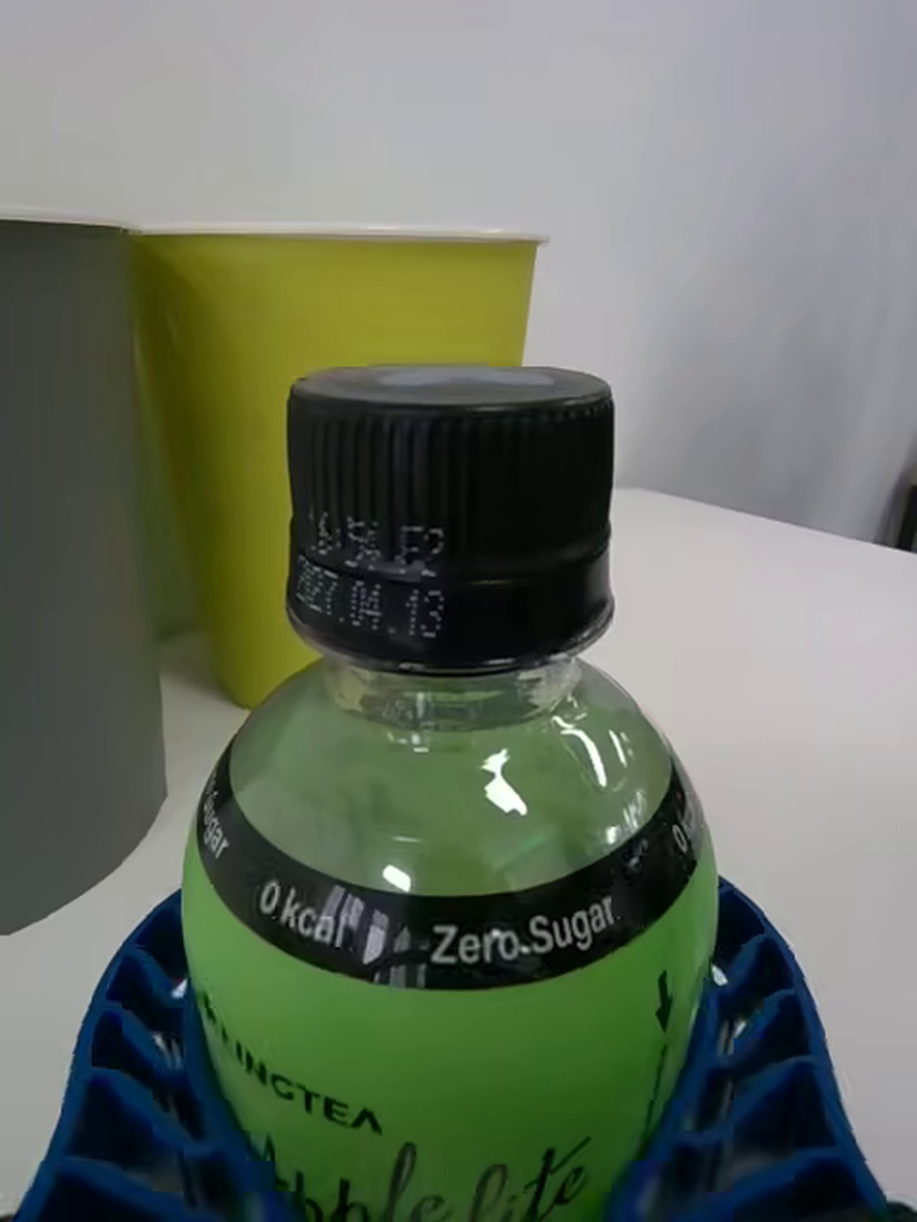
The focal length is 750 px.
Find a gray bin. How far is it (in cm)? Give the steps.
Location: (81, 718)
Edges: (82, 224), (82, 892)
Size in pixels = 892 - 224 = 668 px
Actual size ~ 22.6 cm
Distance = focal length * actual size / size in pixels = 750 * 22.6 / 668 = 25.4 cm
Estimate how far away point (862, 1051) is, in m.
0.228
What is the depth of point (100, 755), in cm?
27.1
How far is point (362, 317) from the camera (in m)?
0.285
